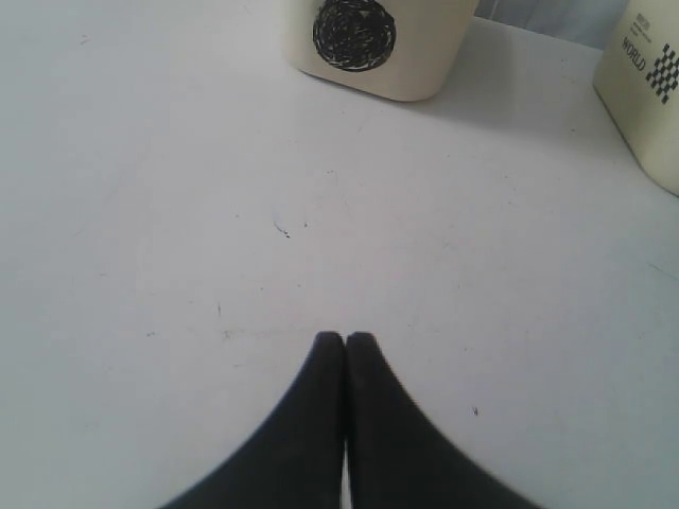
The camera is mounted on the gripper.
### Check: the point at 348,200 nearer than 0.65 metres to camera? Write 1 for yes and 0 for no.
1

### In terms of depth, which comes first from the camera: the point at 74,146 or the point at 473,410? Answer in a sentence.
In the comparison between the point at 74,146 and the point at 473,410, the closer to the camera is the point at 473,410.

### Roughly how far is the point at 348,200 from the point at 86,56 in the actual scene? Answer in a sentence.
The distance from the point at 348,200 to the point at 86,56 is 0.223 metres.

